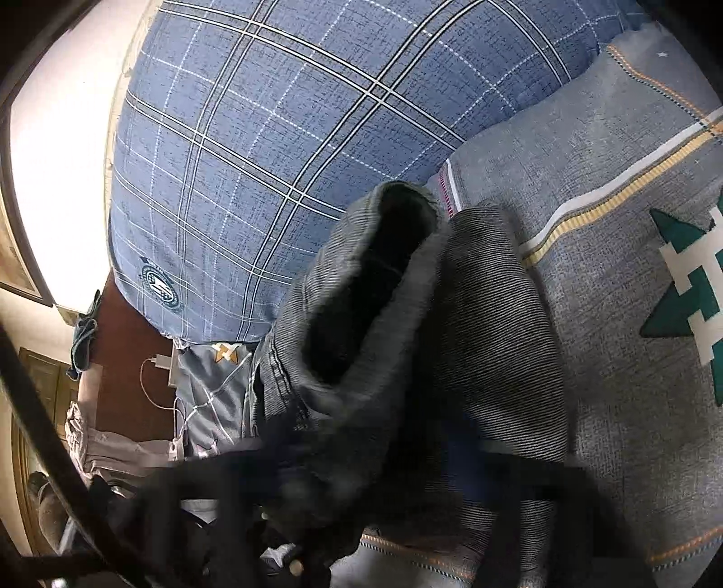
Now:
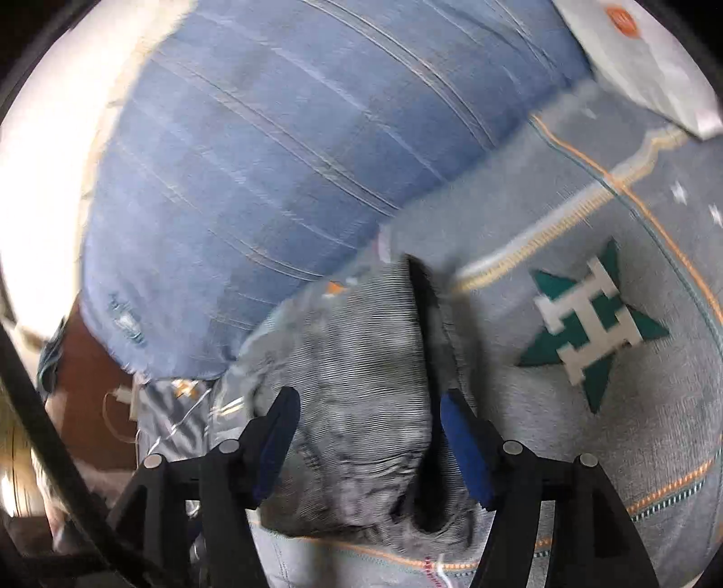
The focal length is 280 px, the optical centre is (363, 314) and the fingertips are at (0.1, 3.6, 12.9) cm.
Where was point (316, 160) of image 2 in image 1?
[362, 81]
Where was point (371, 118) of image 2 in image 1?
[426, 33]
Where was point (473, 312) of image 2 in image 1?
[583, 258]
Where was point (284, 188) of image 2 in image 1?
[326, 118]
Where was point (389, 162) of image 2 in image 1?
[450, 84]
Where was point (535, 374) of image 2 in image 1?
[660, 347]
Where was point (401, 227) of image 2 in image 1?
[467, 159]
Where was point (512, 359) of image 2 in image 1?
[635, 325]
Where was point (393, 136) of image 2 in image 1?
[453, 53]
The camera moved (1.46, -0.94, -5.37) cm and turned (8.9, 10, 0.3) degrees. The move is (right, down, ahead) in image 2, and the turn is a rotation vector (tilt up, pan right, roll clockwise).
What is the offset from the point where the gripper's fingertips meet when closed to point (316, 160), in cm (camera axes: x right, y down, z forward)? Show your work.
In image 1: (362, 81)
Lens distortion: too large to triangulate
Depth: about 27.5 cm
Right of the camera: about -5.3 cm
Down from the camera: about -17.1 cm
Offset = (right, down, depth) - fingertips = (-5.3, -17.1, 27.5) - (0.1, 3.6, 12.9) = (-5.4, -20.7, 14.6) cm
Between the fingers? no
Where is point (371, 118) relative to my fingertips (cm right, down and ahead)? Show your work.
In image 1: (426, 33)
Lens distortion: too large to triangulate
Depth: about 24.0 cm
Right of the camera: about 0.8 cm
Down from the camera: about -20.5 cm
Offset = (right, down, depth) - fingertips = (0.8, -20.5, 24.0) - (0.1, 3.6, 12.9) = (0.7, -24.1, 11.1) cm
Between the fingers? no
